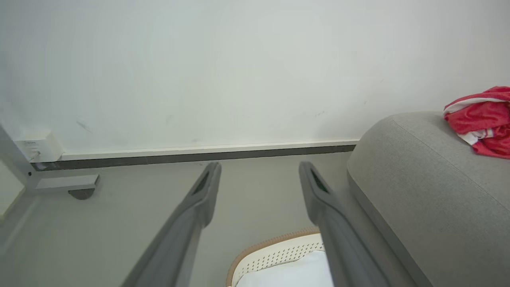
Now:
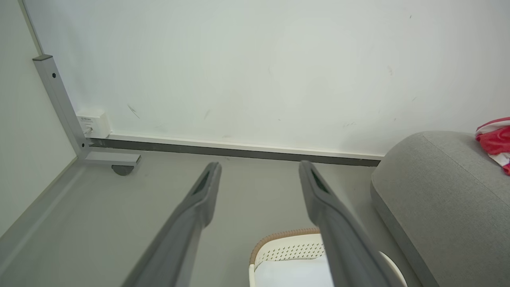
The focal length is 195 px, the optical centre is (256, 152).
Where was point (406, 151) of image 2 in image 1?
[378, 137]
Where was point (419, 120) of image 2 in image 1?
[388, 101]
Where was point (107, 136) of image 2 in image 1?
[60, 158]
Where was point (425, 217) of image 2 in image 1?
[401, 203]
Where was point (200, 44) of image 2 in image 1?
[147, 44]
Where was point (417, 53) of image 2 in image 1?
[380, 34]
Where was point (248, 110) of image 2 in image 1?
[213, 110]
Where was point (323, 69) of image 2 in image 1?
[287, 59]
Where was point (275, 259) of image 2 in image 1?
[256, 269]
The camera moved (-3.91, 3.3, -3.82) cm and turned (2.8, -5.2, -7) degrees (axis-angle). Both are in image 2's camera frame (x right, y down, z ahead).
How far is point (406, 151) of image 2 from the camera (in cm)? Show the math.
Match in image 1: (378, 137)
Lens distortion: small
With the camera's turn undone = (378, 137) rotated by (-2.8, 5.2, 7) degrees = (404, 163)
Shift in y = 163 − 151 = 12 px
Pixels from centre = 163 − 152 = 11 px
Depth = (focal length × move down − pixels from centre × move ahead) / shift = (195 × 3.3 − 11 × (-3.82)) / 12 = (643.5 − (-42.02)) / 12 = 685.52 / 12 = 57.1 cm
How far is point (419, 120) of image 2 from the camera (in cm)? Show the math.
Match in image 1: (388, 101)
Lens distortion: small
With the camera's turn undone = (388, 101) rotated by (-2.8, 5.2, 7) degrees = (419, 126)
Shift in y = 126 − 120 = 6 px, too small to triangulate
Estimated depth ≈ 80.2 cm
